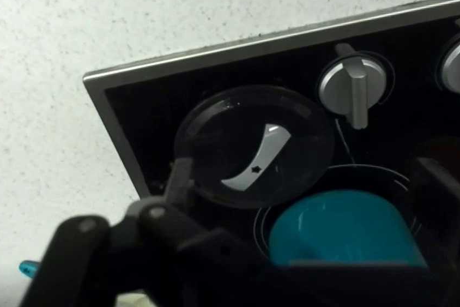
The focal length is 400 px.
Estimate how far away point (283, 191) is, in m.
0.301
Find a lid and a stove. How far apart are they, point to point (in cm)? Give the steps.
Lid: at (243, 138), depth ≈ 27.3 cm
Stove: at (412, 126), depth ≈ 27.5 cm
Offset in the image plane ≈ 11.7 cm
Depth offset = 27.5 - 27.3 = 0.2 cm
Straight-line distance = √(offset in the image plane² + depth offset²) = √(11.7² + 0.2²) = 11.7 cm
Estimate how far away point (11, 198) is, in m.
0.319
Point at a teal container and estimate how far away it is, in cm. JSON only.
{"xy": [346, 229], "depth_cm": 27.6}
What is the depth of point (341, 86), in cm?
24.6
